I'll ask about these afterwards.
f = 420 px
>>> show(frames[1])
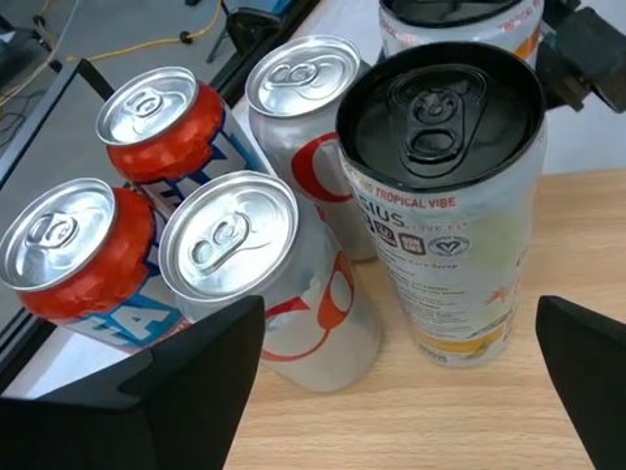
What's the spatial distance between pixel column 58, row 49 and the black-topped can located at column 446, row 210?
130.5 inches
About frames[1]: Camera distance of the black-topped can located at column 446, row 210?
3.9 inches
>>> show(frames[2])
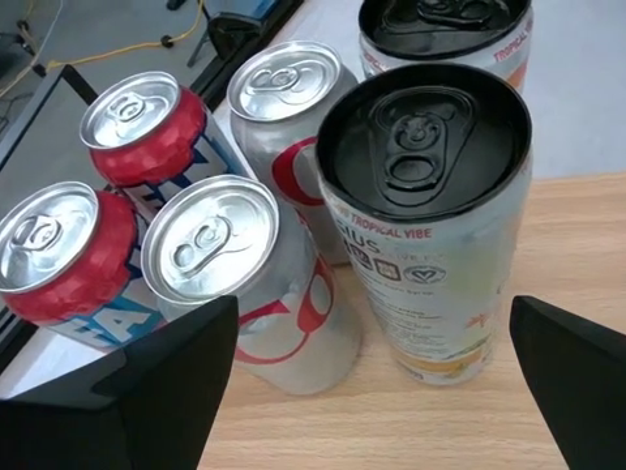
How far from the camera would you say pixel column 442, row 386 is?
8.4 inches
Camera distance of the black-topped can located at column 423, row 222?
3.7 inches
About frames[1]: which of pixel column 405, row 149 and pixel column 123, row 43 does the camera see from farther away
pixel column 123, row 43
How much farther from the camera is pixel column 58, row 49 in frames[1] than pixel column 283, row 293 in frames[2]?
103.5 inches
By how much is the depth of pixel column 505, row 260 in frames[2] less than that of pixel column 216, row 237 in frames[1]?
1.4 inches
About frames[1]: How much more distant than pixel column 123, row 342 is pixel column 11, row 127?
87.1 inches
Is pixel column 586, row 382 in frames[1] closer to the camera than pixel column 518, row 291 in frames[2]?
yes
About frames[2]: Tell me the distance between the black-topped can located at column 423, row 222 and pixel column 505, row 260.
1.6 inches
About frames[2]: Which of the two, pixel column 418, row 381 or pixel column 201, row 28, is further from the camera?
pixel column 201, row 28
